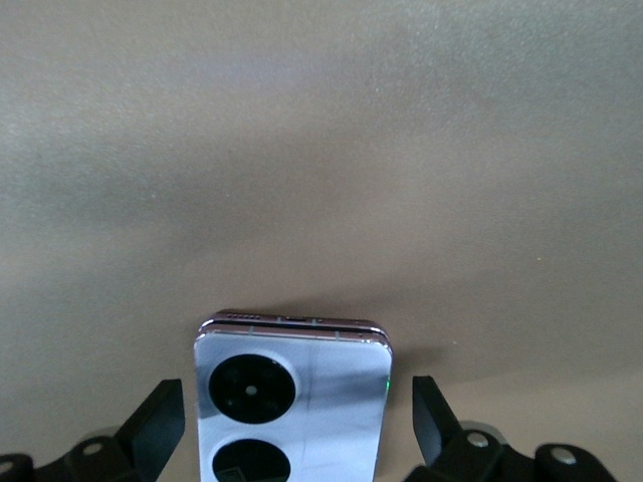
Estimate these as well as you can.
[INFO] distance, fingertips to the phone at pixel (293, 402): 0.7 inches
